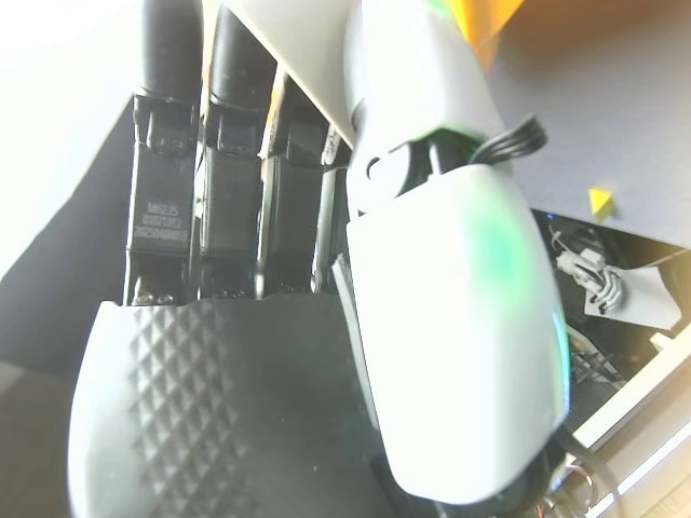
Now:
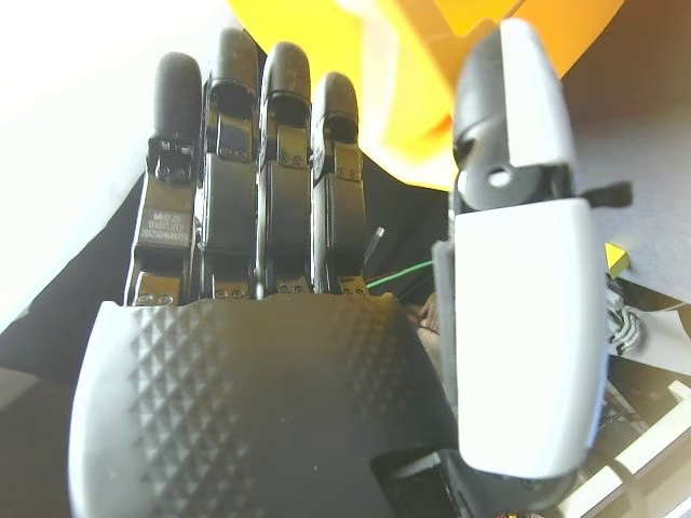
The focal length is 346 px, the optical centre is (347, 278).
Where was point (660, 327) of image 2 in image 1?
[640, 285]
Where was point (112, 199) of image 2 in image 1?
[79, 166]
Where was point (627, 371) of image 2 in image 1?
[610, 331]
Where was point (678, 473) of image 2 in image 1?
[665, 413]
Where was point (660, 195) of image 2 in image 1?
[646, 124]
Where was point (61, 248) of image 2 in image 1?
[27, 223]
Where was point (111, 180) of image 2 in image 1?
[76, 146]
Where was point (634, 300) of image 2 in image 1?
[615, 258]
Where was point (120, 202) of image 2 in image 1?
[87, 170]
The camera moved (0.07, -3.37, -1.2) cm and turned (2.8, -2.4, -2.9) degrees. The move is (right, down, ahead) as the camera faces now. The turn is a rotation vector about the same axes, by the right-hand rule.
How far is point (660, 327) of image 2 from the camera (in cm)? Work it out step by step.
Same point in image 1: (640, 285)
Lens distortion: too large to triangulate
Depth by eye ≈ 101.7 cm
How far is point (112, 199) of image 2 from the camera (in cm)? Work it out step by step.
Same point in image 1: (79, 166)
Lens distortion: too large to triangulate
Depth by eye ≈ 50.5 cm
